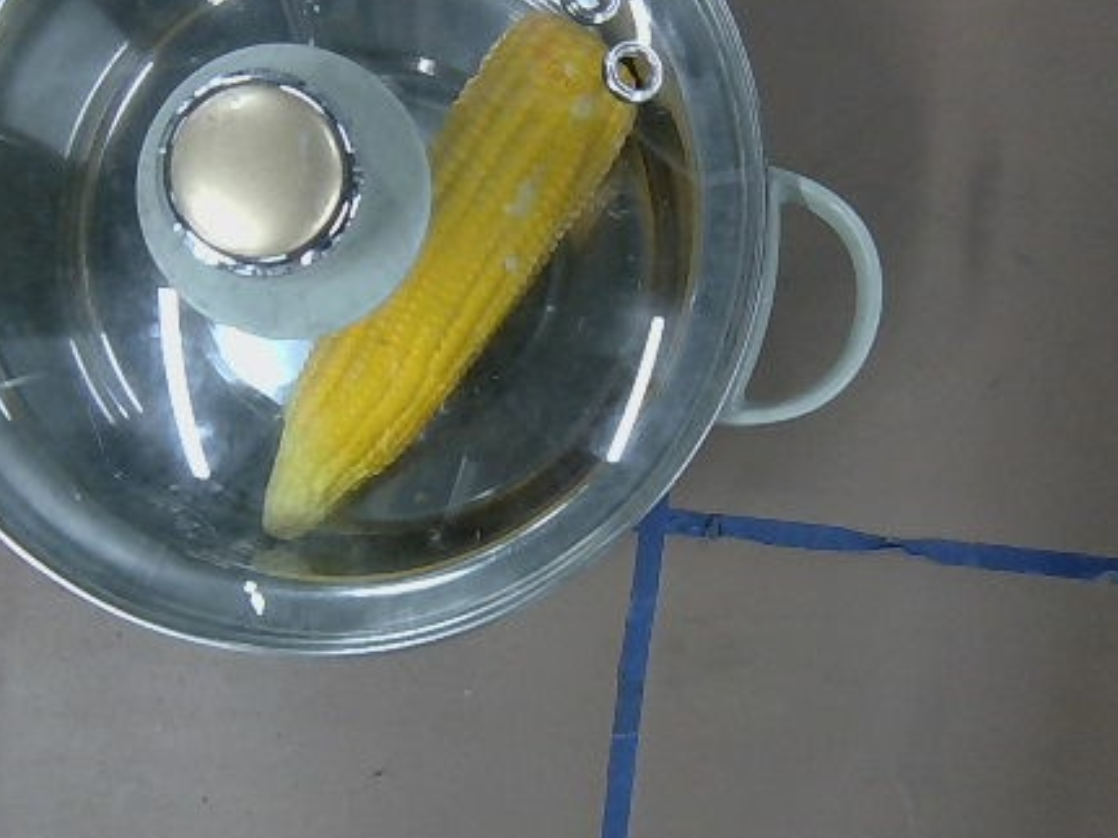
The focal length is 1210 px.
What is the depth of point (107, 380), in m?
0.381
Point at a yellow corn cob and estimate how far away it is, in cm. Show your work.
Position in the image: (535, 131)
Edge pixels: (268, 531), (598, 37)
Size in pixels = sqrt((598 - 268)^2 + (531 - 37)^2) = 594 px
True size: about 18.1 cm
Distance from the camera = focal length * true size / size in pixels = 1210 * 18.1 / 594 = 36.9 cm
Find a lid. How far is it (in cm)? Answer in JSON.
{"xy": [232, 299], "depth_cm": 28.4}
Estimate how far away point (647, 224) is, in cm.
40.6
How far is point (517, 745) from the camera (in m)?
0.466
